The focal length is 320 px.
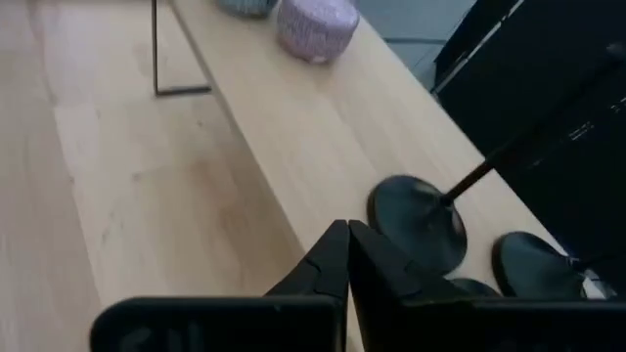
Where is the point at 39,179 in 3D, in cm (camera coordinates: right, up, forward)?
(-24.0, -0.2, 27.4)

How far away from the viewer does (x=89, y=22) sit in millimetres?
399

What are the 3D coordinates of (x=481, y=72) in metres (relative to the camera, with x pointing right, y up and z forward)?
(1.057, 0.654, 1.978)

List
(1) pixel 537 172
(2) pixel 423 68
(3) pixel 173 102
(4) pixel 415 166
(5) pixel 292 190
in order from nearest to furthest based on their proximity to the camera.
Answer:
1. (5) pixel 292 190
2. (4) pixel 415 166
3. (3) pixel 173 102
4. (1) pixel 537 172
5. (2) pixel 423 68

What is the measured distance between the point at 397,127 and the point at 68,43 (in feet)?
1.284

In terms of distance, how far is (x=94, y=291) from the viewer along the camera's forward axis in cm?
24.2

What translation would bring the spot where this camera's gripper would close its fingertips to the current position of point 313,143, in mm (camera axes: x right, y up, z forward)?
(-11, 41, 100)

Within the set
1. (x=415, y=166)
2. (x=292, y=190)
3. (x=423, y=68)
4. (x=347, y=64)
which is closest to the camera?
(x=292, y=190)

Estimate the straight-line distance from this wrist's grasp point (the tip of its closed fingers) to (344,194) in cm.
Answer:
8.6

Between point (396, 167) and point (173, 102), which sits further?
point (173, 102)

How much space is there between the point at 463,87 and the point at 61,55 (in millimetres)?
2211

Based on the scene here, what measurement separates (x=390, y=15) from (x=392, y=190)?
3130mm

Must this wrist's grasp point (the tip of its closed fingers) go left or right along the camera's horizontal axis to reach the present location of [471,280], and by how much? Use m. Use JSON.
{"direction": "right", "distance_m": 0.081}

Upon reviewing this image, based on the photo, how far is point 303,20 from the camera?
231 millimetres

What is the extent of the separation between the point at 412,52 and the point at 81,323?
2.820 metres

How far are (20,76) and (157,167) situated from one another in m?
0.172

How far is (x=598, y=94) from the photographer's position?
145.6 centimetres

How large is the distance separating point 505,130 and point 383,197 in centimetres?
198.8

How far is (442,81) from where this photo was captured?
227.5 centimetres

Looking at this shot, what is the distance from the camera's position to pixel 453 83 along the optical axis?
217.0 cm

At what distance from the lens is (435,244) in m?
0.183

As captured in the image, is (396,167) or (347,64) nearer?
(396,167)

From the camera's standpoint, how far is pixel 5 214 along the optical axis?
25.0 cm

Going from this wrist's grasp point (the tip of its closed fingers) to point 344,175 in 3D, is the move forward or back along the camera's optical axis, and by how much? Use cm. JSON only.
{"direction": "forward", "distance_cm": 9.4}

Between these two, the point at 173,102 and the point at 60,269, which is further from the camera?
the point at 173,102

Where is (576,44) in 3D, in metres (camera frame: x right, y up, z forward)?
(1.286, 0.647, 1.531)

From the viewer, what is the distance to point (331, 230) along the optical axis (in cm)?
9.5
